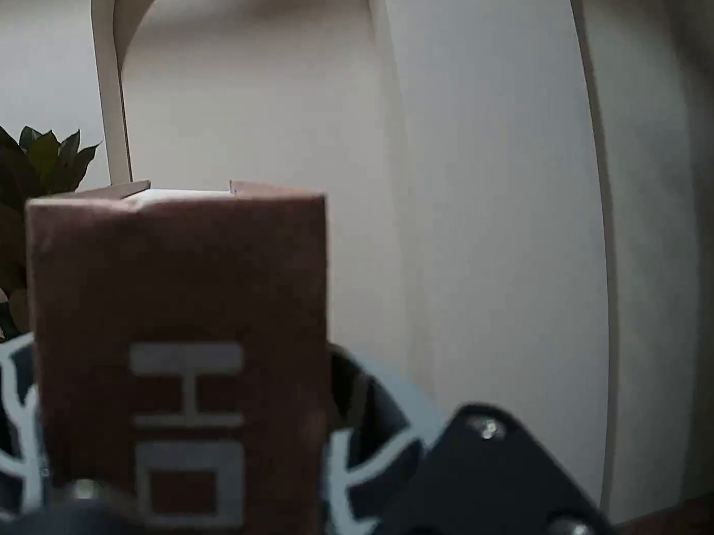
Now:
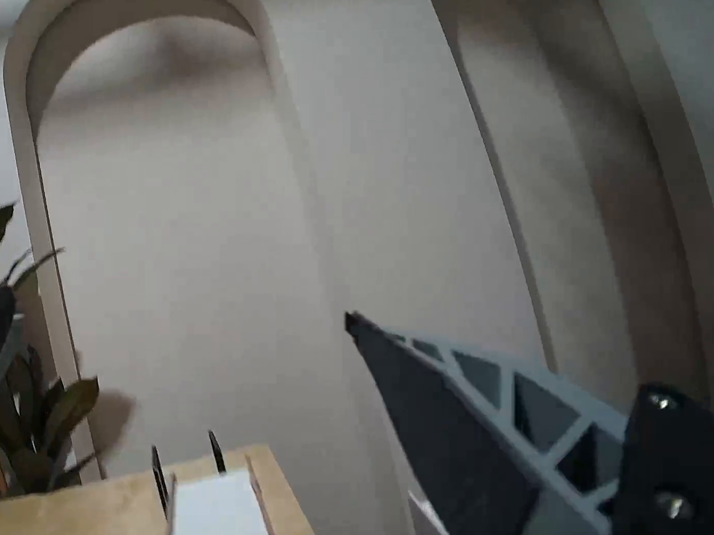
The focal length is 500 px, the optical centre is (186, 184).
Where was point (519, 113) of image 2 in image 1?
[635, 93]
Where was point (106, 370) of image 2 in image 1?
hidden
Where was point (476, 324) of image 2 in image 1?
[548, 314]
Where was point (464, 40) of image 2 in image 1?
[589, 5]
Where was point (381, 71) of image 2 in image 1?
[495, 32]
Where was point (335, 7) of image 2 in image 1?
out of view
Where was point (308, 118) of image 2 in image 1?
[407, 77]
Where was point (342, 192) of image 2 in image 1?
[432, 162]
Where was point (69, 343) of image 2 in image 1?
hidden
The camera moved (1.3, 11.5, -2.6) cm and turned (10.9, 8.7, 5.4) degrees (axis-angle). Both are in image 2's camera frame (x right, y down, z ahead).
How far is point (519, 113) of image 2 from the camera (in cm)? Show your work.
Same point in image 1: (635, 93)
Lens distortion: too large to triangulate
Estimated depth ≈ 155.1 cm
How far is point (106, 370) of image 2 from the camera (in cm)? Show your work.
Same point in image 1: hidden, so can't triangulate
Estimated depth ≈ 147.2 cm
